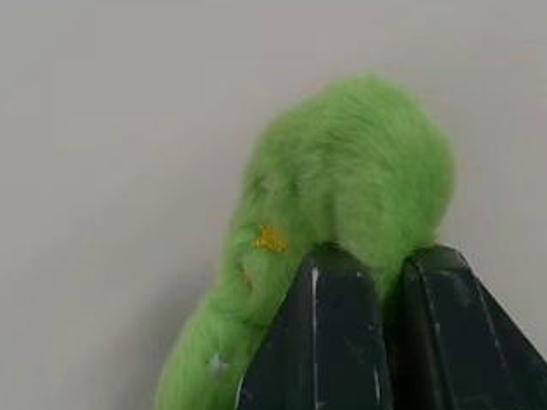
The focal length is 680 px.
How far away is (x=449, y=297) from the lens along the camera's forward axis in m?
0.08

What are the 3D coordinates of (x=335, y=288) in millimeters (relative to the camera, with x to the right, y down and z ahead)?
(7, 9, 77)

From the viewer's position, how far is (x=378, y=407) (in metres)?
0.06

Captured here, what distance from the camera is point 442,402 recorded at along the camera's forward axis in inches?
2.51

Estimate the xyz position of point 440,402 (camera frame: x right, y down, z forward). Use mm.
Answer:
(16, 19, 64)

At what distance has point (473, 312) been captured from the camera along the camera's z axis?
7.5cm

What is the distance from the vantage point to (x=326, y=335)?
70 millimetres

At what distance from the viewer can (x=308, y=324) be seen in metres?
0.07

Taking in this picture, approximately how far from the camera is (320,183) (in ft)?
0.32

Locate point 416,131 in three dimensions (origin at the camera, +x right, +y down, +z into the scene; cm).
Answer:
(2.1, -1.1, 9.8)

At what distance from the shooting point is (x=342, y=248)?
9.1 centimetres

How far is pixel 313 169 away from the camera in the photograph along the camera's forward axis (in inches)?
3.98

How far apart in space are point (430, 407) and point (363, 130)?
45 millimetres
